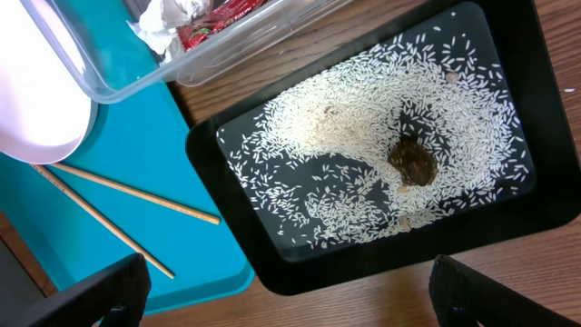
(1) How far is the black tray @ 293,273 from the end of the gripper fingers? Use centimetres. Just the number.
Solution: 23.2
